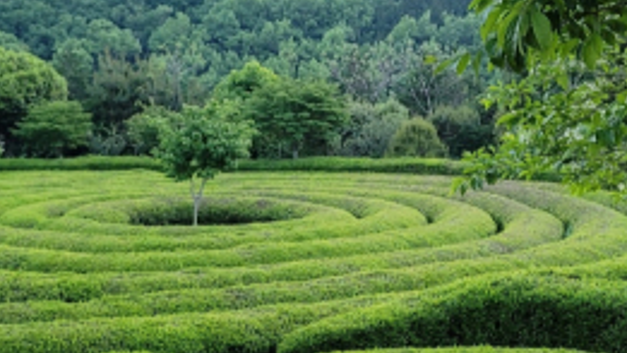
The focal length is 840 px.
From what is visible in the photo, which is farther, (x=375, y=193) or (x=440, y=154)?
(x=440, y=154)

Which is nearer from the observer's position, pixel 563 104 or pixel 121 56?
pixel 563 104

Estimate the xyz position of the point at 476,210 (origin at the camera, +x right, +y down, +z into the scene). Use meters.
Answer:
(4.30, 0.87, 21.67)

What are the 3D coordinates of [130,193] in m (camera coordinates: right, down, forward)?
(-5.66, 0.59, 27.76)

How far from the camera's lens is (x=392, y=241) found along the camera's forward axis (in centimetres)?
1718

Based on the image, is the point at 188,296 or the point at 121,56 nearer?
the point at 188,296

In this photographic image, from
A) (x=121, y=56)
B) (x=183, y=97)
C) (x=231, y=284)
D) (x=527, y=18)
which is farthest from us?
(x=121, y=56)

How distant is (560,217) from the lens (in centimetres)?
2177

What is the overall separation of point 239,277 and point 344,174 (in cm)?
2029

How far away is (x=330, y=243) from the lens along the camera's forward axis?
16.9 metres

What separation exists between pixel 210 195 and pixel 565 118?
2314 cm

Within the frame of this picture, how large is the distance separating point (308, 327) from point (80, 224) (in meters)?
10.9

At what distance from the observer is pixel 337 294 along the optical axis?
519 inches

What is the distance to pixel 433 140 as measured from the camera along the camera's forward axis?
41172mm

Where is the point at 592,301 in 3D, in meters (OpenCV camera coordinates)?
(3.78, 1.69, 10.92)

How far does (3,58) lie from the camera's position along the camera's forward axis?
51.7 meters

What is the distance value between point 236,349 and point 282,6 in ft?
228

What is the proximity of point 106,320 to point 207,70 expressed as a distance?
58140mm

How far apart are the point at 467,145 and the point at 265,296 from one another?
3624cm

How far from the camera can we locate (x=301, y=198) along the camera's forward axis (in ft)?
84.0

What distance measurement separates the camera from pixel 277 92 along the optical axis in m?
43.9

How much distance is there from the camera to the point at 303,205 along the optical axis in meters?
24.0

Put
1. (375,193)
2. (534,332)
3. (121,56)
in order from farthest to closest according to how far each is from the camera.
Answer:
(121,56), (375,193), (534,332)
